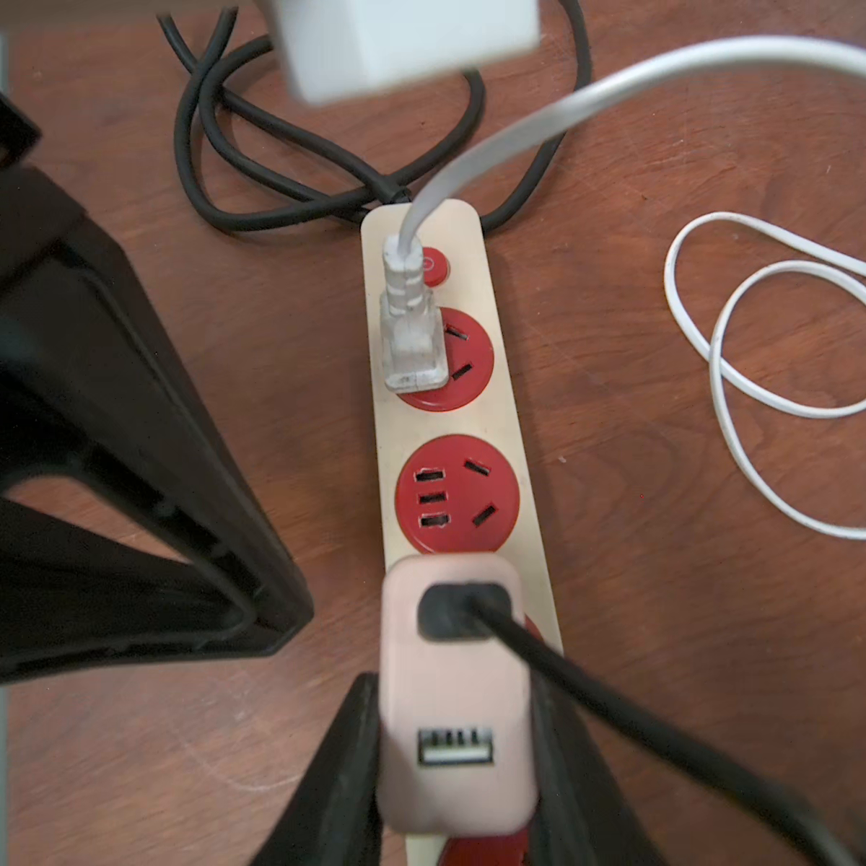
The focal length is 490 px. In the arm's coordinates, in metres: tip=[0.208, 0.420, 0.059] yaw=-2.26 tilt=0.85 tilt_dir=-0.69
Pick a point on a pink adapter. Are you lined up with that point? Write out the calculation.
Pink adapter: pixel (454, 675)
Going straight down, the gripper lands at: (462, 702)
Gap right in the picture ≈ -0.002 m
Gap up in the picture ≈ 0.006 m
Picture right, in the arm's axes = (cos(yaw), sin(yaw)) = (cos(-2.26), sin(-2.26)) = (-0.636, -0.772)
Picture up, in the arm's axes = (-sin(yaw), cos(yaw)) = (0.772, -0.636)
Move = gap right × picture right + gap up × picture up = -0.002 × (-0.636, -0.772) + 0.006 × (0.772, -0.636) = (0.006, -0.002) m
Goal = tip + move = (0.208, 0.420) + (0.006, -0.002) = (0.214, 0.418) m
Distance to move = √(0.006² + (-0.002)²) = 0.006 m
Lined up (within 0.02 m)? 0.006 < 0.02, so yes
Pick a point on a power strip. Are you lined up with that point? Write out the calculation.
Power strip: pixel (454, 423)
Going straight down, the gripper lands at: (462, 702)
Gap right in the picture ≈ -0.003 m
Gap up in the picture ≈ 0.068 m
Picture right, in the arm's axes = (cos(yaw), sin(yaw)) = (cos(-2.26), sin(-2.26)) = (-0.636, -0.772)
Picture up, in the arm's axes = (-sin(yaw), cos(yaw)) = (0.772, -0.636)
Move = gap right × picture right + gap up × picture up = -0.003 × (-0.636, -0.772) + 0.068 × (0.772, -0.636) = (0.054, -0.041) m
Goal = tip + move = (0.208, 0.420) + (0.054, -0.041) = (0.262, 0.379) m
Distance to move = √(0.054² + (-0.041)²) = 0.068 m
Lined up (within 0.02 m)? 0.068 ≥ 0.02, so no
